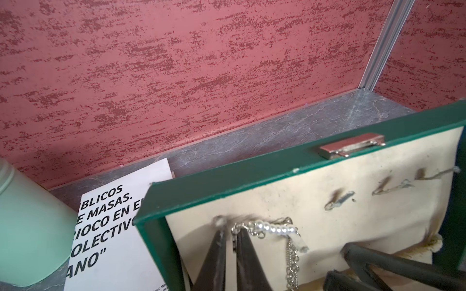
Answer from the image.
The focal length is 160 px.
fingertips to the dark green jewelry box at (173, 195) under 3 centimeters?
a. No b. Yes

a

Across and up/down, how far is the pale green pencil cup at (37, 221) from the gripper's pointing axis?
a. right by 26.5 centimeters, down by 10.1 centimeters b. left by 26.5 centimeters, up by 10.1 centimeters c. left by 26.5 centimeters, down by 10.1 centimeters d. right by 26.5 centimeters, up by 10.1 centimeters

c

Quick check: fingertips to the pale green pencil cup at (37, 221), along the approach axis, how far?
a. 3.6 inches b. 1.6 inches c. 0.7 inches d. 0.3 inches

a

